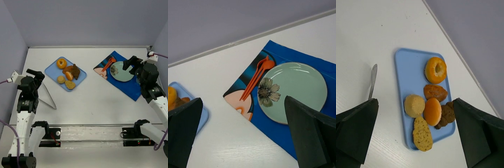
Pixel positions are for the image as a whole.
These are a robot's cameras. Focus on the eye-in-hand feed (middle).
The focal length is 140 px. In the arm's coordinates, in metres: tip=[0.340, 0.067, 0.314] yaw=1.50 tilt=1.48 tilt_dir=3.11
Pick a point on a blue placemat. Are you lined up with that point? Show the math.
Blue placemat: pixel (283, 133)
Going straight down, the gripper lands at: (289, 146)
Error right in the picture ≈ -0.010 m
Error up in the picture ≈ 0.032 m
Picture right, in the arm's axes = (cos(yaw), sin(yaw)) = (cos(1.50), sin(1.50)) = (0.071, 0.997)
Picture up, in the arm's axes = (-sin(yaw), cos(yaw)) = (-0.997, 0.071)
Move = error right × picture right + error up × picture up = -0.010 × (0.071, 0.997) + 0.032 × (-0.997, 0.071) = (-0.033, -0.008) m
Goal = tip + move = (0.340, 0.067) + (-0.033, -0.008) = (0.307, 0.059) m
Distance to move = √((-0.033)² + (-0.008)²) = 0.034 m
Lined up (within 0.02 m)? 0.034 ≥ 0.02, so no
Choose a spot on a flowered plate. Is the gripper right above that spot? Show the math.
Flowered plate: pixel (302, 89)
Going straight down, the gripper lands at: (289, 146)
Error right in the picture ≈ 0.063 m
Error up in the picture ≈ 0.149 m
Picture right, in the arm's axes = (cos(yaw), sin(yaw)) = (cos(1.50), sin(1.50)) = (0.071, 0.997)
Picture up, in the arm's axes = (-sin(yaw), cos(yaw)) = (-0.997, 0.071)
Move = error right × picture right + error up × picture up = 0.063 × (0.071, 0.997) + 0.149 × (-0.997, 0.071) = (-0.144, 0.073) m
Goal = tip + move = (0.340, 0.067) + (-0.144, 0.073) = (0.196, 0.140) m
Distance to move = √((-0.144)² + 0.073²) = 0.161 m
Lined up (within 0.02 m)? 0.161 ≥ 0.02, so no
